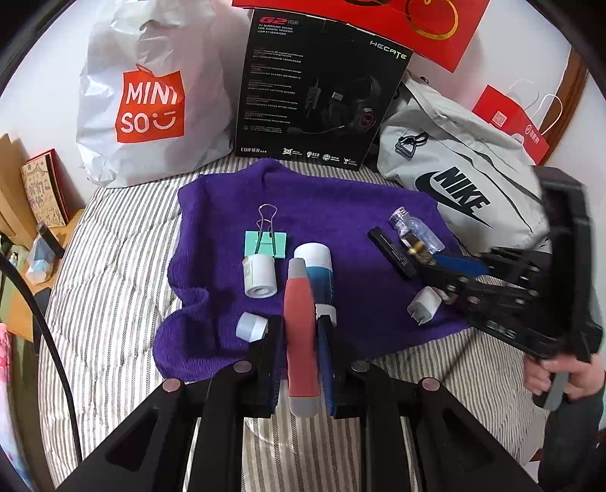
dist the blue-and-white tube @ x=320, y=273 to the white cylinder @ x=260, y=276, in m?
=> roughly 0.051 m
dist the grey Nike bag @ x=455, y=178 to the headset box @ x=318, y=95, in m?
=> roughly 0.234 m
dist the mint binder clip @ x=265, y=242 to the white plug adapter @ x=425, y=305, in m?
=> roughly 0.178 m
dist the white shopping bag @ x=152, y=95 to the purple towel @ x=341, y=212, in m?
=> roughly 0.268 m
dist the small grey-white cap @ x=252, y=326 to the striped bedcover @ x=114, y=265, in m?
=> roughly 0.178 m
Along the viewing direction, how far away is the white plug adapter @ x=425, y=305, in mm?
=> roughly 215 mm
